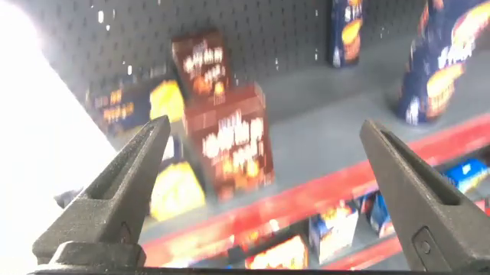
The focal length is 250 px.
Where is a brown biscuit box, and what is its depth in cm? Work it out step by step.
Location: (227, 123)
Edges: (201, 154), (268, 130)
Span in the image = sqrt((268 - 201)^2 + (154 - 130)^2) = 71 px
True span: about 7.6 cm
Depth = focal length * true span / span in the image = 250 * 7.6 / 71 = 26.8 cm
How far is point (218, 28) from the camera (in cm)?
45.5
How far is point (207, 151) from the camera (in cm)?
26.7
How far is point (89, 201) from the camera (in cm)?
7.0
